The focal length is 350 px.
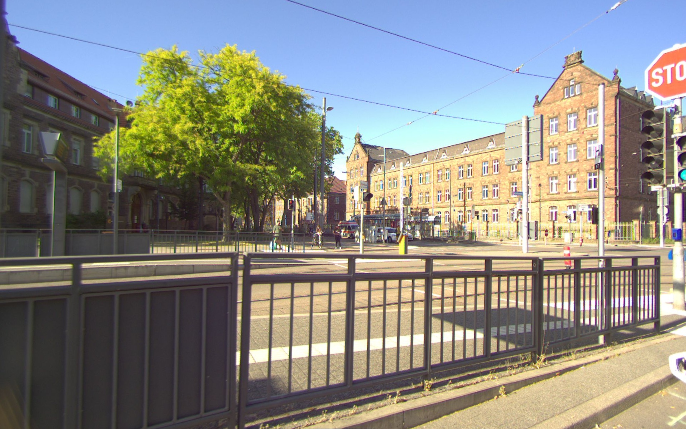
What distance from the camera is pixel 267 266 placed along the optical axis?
1151cm

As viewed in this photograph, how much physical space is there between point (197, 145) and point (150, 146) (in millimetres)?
3529

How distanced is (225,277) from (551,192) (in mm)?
48976

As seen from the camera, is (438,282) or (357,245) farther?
(357,245)

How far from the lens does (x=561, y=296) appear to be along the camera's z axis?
706 centimetres

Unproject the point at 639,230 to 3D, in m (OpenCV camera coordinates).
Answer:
(34.11, 1.49, 40.90)

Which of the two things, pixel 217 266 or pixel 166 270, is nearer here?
pixel 166 270

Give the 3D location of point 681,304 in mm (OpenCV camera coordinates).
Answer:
(6105, 1527, 6403)

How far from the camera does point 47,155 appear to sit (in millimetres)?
9076

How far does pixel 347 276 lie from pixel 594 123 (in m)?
6.80

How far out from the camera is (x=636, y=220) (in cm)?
3967

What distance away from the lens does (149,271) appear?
31.9ft

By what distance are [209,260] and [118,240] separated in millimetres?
3160

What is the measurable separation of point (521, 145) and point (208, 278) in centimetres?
1736

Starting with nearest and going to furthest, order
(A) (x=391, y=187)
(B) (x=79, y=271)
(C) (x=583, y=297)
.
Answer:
(C) (x=583, y=297) → (B) (x=79, y=271) → (A) (x=391, y=187)

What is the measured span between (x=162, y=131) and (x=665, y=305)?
2230cm

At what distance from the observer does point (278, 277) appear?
30.9ft

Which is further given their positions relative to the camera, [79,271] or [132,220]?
[132,220]

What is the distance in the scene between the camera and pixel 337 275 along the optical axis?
32.5 feet

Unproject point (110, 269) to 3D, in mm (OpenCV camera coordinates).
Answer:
(-6167, 1305, 9221)

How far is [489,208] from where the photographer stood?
56664 mm

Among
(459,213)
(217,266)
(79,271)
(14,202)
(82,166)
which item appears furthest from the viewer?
(459,213)

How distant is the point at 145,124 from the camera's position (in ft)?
66.4
